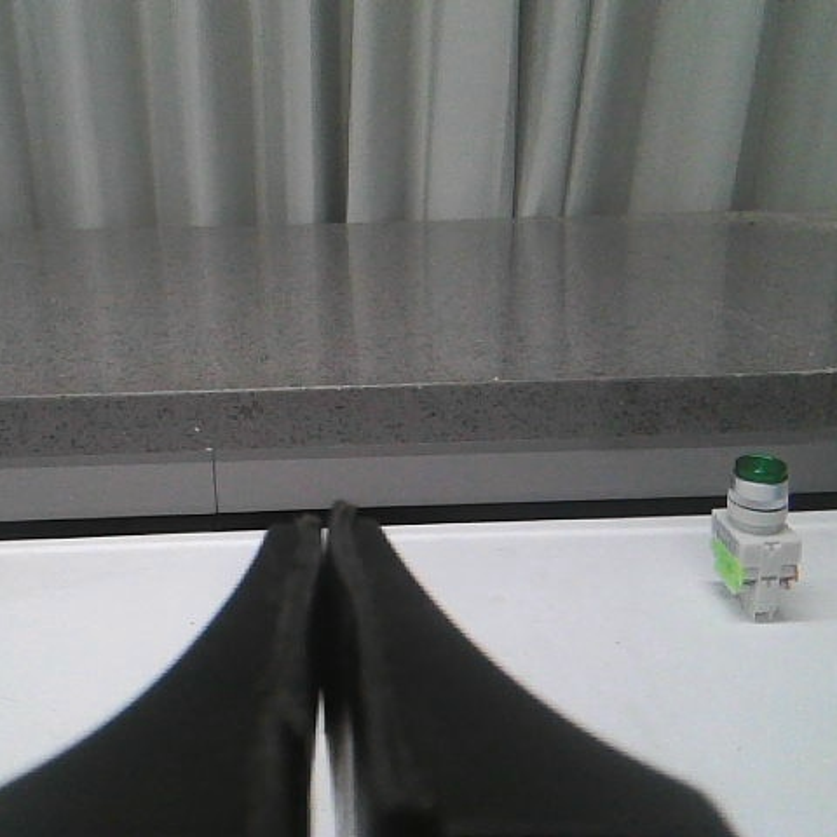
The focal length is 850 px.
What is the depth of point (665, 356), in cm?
54.4
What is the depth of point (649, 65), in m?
1.099
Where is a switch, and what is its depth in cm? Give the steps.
Location: (757, 555)
Edge pixels: (745, 454), (767, 620)
Apparent size = sqrt((767 - 745)^2 + (620 - 454)^2) = 167 px
True size ≈ 8.5 cm
Distance from the camera = focal length * true size / apparent size = 850 * 8.5 / 167 = 43.3 cm
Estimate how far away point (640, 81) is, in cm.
110.9
